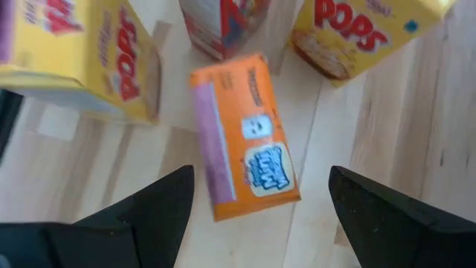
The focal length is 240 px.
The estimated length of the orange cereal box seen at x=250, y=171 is 6.7 cm.
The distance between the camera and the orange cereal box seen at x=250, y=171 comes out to 10.5 cm.
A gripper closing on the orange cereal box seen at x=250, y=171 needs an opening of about 3.7 cm.
